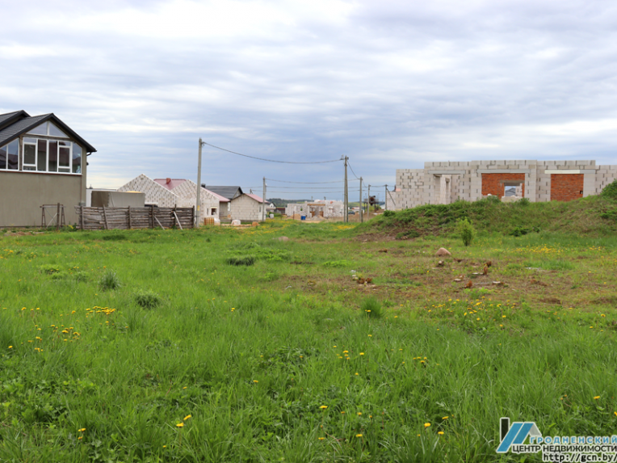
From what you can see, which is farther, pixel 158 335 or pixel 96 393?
pixel 158 335

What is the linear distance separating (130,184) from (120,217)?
29.2 m

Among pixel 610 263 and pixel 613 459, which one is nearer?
pixel 613 459

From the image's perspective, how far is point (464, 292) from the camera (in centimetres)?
849

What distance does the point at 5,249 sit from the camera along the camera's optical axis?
15.1 metres

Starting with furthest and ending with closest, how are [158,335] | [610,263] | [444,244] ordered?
[444,244]
[610,263]
[158,335]

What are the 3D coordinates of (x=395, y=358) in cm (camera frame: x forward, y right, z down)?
(455, 91, 134)

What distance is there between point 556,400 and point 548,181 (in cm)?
2994

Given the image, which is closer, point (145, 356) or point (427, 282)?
point (145, 356)

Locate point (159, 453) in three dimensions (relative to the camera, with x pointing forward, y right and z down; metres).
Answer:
(3.03, -1.05, 1.56)

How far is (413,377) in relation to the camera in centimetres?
403

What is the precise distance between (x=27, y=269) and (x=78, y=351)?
7083mm

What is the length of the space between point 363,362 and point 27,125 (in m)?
29.5

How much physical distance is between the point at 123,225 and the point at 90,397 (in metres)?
26.8

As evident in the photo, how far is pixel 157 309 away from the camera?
266 inches

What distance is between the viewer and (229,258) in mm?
13513

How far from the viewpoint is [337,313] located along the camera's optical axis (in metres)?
6.82

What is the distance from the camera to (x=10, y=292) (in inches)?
292

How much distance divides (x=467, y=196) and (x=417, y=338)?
1079 inches

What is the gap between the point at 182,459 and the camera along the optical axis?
3.00 m

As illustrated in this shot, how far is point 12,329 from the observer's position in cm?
489

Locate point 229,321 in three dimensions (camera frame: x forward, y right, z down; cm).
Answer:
(595, -108, 124)

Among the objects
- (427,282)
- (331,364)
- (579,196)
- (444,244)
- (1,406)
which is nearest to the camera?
(1,406)
